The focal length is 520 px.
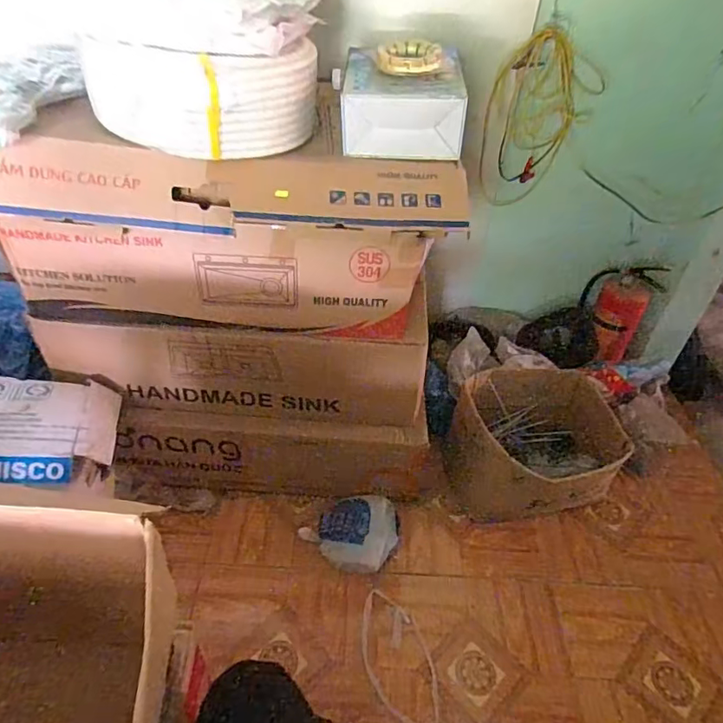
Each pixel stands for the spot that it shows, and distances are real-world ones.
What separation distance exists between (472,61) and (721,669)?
1.482 metres

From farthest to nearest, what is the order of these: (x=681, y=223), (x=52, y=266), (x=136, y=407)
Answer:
(x=681, y=223), (x=136, y=407), (x=52, y=266)

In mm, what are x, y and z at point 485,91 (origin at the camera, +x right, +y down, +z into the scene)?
(307, -667, 1276)

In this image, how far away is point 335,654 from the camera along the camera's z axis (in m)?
1.042

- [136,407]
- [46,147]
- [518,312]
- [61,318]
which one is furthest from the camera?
[518,312]

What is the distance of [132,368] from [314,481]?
1.650 ft

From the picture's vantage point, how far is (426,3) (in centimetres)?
119.0

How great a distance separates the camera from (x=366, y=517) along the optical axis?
123.6 cm

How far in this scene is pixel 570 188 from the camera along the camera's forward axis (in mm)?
1485

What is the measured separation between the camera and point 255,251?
97.4 centimetres

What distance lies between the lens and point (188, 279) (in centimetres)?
101.9

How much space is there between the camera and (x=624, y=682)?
1.043 m

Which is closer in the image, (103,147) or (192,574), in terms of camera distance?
(103,147)

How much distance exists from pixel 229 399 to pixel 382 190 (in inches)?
23.65

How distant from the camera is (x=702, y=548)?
131.2cm

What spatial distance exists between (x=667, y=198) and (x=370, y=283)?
3.245ft

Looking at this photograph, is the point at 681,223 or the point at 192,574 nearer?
the point at 192,574

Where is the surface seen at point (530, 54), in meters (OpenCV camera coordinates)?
(0.393, -0.713, 1.199)

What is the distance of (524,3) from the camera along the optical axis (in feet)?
3.759

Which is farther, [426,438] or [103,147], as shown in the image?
[426,438]

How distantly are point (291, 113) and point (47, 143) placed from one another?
41.0 centimetres

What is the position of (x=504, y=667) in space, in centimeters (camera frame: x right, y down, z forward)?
(29.0, 62.2, 105.1)

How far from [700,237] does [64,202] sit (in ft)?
5.024
